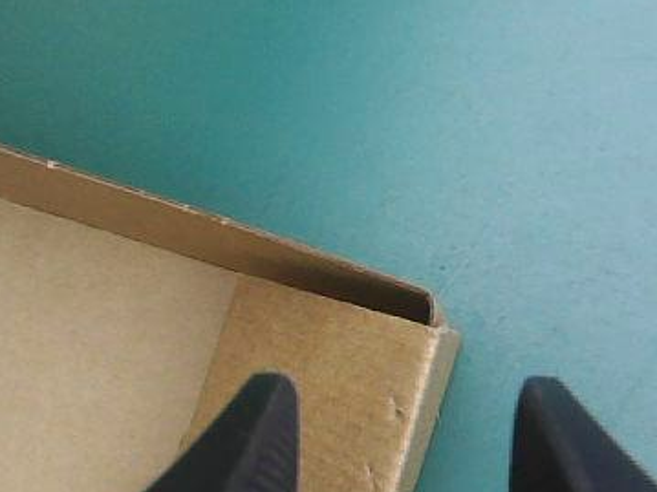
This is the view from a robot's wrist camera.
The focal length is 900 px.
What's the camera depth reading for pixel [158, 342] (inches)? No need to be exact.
15
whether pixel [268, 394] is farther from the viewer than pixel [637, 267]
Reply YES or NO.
NO.
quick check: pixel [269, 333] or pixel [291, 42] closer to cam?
pixel [269, 333]
